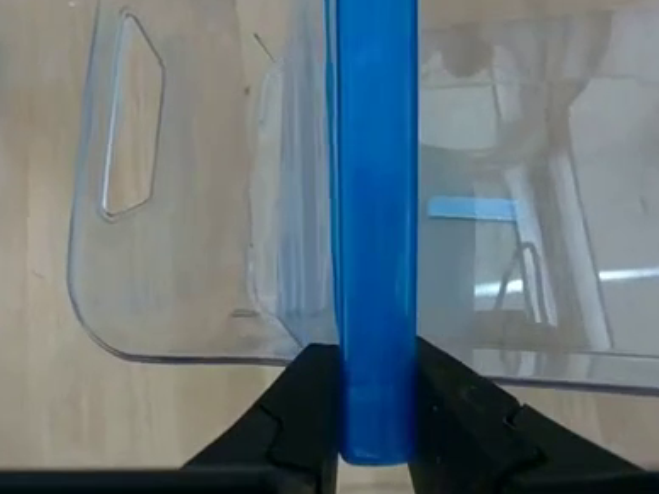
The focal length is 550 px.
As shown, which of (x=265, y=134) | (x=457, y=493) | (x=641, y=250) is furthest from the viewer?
(x=265, y=134)

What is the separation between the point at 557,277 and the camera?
23.2 centimetres

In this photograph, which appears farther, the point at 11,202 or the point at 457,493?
the point at 11,202

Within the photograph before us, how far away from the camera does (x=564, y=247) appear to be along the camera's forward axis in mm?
233

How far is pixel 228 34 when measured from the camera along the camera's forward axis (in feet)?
0.943

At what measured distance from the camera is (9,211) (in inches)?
11.93

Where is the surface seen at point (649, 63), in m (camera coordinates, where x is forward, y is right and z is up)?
(0.237, 0.135, 0.077)

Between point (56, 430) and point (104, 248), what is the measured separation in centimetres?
9.7

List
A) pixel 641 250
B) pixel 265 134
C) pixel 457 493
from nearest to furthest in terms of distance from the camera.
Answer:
1. pixel 457 493
2. pixel 641 250
3. pixel 265 134

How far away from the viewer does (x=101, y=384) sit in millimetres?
274

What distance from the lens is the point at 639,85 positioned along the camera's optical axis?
23.6cm

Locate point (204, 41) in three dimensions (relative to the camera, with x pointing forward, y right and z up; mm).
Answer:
(290, -66, 108)

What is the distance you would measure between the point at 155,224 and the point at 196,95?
0.231ft

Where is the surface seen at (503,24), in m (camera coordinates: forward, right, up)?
(0.254, 0.079, 0.101)

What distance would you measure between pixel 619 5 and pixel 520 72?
49mm

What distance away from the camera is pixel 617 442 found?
8.59 inches

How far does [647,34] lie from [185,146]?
21.7 cm

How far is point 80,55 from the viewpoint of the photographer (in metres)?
0.308

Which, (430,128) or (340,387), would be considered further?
(430,128)

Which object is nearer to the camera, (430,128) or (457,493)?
(457,493)

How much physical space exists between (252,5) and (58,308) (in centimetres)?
18.8

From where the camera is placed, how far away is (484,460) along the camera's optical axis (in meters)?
0.064

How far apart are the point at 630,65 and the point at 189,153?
0.678ft
